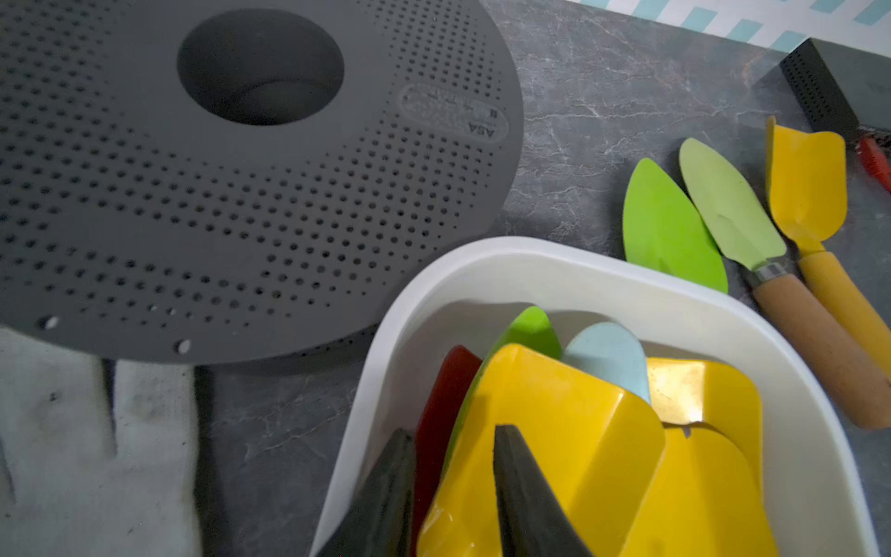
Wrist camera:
**If the picture were rotated 90 degrees to the left, would the grey perforated disc at pixel (248, 155) sit below or above the top yellow shovel at pixel (805, 157)?**
Below.

**After a horizontal flip (left swapped with right), which half of the image would the top yellow shovel at pixel (805, 157) be in, right or left?**
Left.

**If a depth cutoff kept only the closer of the grey perforated disc at pixel (248, 155) and the top yellow shovel at pixel (805, 157), would the grey perforated disc at pixel (248, 155) be cut out?**
No.

**If rows were numbered upward starting from the bottom edge, which of the grey perforated disc at pixel (248, 155) or the white glove at pixel (97, 476) would be in a higher-numbered row?**
The grey perforated disc.

**If someone meant to list the grey perforated disc at pixel (248, 155) and the white glove at pixel (97, 476) from right to left but mistakenly went left to right, which would they name first, the white glove at pixel (97, 476) or the grey perforated disc at pixel (248, 155)?**
The white glove.

**If the gripper moves left in the camera's view, relative to the white glove at pixel (97, 476) is it heading away from it or toward it?**
Toward it.

